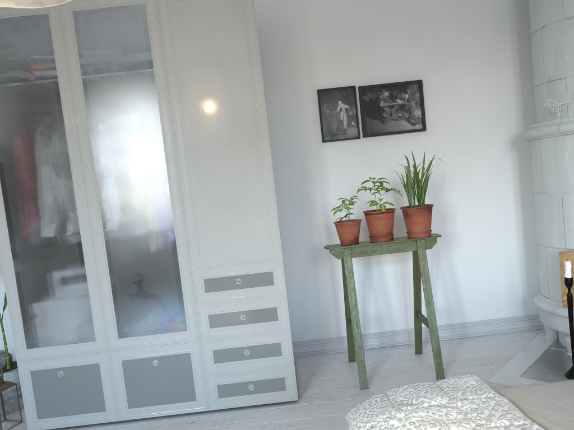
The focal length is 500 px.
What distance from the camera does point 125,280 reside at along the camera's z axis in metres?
5.06

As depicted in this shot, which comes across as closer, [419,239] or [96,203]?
[96,203]

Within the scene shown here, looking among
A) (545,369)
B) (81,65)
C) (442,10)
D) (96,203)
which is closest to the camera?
(96,203)

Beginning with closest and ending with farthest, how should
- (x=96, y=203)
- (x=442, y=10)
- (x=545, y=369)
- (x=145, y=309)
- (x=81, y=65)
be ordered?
(x=96, y=203) < (x=545, y=369) < (x=442, y=10) < (x=145, y=309) < (x=81, y=65)

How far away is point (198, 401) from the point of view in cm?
263

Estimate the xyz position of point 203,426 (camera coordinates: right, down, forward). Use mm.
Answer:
(-420, 1014, 2490)

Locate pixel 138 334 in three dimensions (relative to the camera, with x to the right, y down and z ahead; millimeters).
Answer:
(-1486, 1108, 4982)

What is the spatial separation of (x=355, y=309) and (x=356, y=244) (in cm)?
36

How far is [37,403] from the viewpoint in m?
2.61

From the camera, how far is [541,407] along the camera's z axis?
1245mm

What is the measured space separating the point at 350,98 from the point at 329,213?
2.49 ft

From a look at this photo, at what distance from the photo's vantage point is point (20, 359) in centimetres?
258

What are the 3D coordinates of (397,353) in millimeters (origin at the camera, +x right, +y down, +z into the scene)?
(710, 831, 3202)

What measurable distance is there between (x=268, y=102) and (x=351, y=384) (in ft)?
5.96

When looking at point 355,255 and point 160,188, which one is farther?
point 160,188

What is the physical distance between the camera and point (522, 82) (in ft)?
10.7

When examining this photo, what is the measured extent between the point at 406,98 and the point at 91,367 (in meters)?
2.47

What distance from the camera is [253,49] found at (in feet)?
8.15

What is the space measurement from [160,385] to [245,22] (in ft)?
6.29

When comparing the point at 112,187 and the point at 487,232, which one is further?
the point at 112,187

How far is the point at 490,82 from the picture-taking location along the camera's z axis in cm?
326

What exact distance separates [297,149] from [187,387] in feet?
5.30

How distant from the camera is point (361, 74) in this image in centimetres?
324
